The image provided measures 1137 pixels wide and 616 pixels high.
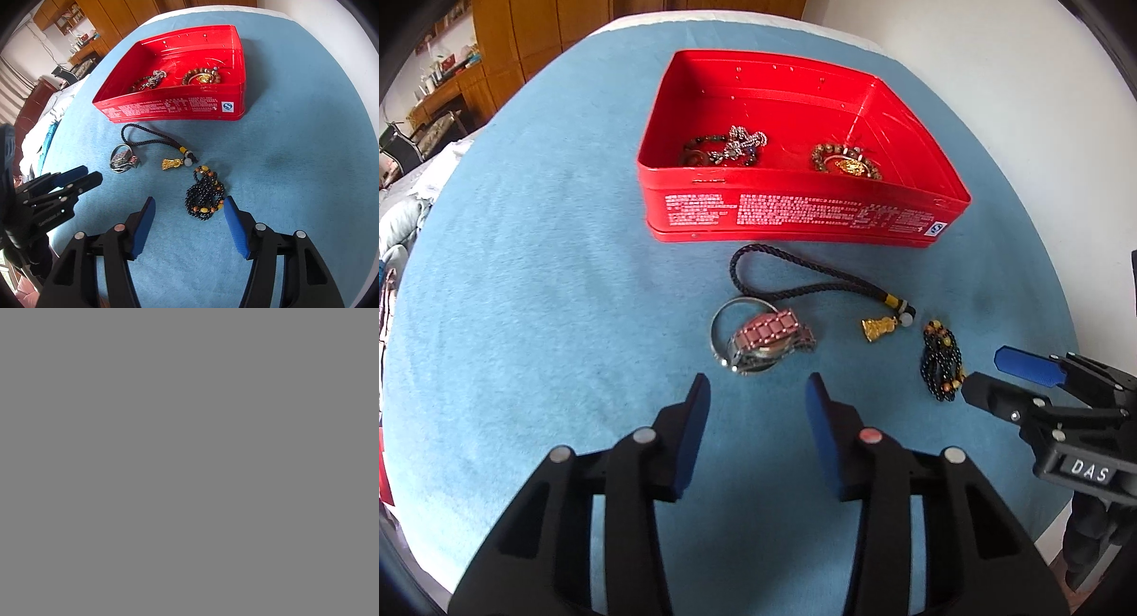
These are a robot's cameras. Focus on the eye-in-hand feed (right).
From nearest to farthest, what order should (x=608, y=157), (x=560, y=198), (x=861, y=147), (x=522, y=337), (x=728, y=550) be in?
(x=728, y=550) < (x=522, y=337) < (x=560, y=198) < (x=608, y=157) < (x=861, y=147)

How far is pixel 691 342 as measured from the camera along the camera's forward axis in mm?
168

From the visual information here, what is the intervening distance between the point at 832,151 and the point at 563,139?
11.42 inches

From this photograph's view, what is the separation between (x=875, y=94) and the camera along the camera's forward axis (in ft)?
0.867

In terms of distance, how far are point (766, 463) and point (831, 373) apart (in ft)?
0.220

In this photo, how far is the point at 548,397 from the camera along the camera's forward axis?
139 millimetres

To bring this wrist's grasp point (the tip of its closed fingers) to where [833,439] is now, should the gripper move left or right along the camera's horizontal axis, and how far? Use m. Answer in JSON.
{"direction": "right", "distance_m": 0.023}

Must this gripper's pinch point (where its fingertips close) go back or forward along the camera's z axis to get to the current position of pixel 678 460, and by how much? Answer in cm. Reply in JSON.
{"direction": "back", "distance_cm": 5.9}

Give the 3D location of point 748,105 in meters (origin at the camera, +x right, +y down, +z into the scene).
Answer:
(-0.013, -0.241, 0.276)

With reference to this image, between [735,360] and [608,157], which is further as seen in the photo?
[608,157]

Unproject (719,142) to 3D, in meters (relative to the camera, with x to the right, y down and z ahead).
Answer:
(-0.037, -0.159, 0.238)

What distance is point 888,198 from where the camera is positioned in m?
0.168

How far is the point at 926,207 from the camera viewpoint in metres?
0.178

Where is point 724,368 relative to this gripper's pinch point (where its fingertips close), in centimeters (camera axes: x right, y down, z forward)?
(-2.0, -0.3, 3.5)

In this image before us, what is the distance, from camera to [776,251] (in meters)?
0.187

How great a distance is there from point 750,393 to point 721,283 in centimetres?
7.1

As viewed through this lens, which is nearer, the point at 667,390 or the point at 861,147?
the point at 667,390

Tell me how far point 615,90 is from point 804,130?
262 mm

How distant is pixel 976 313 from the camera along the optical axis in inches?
8.53

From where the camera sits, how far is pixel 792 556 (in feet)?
0.413

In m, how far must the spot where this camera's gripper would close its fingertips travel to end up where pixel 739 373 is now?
0.037

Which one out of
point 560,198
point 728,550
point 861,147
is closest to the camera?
point 728,550

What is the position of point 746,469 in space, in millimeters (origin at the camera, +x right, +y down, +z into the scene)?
(-7, 87, 145)

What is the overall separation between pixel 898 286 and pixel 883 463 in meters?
0.175

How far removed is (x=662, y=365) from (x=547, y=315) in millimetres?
91

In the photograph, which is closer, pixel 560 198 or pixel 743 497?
pixel 743 497

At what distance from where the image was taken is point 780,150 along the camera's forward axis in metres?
0.249
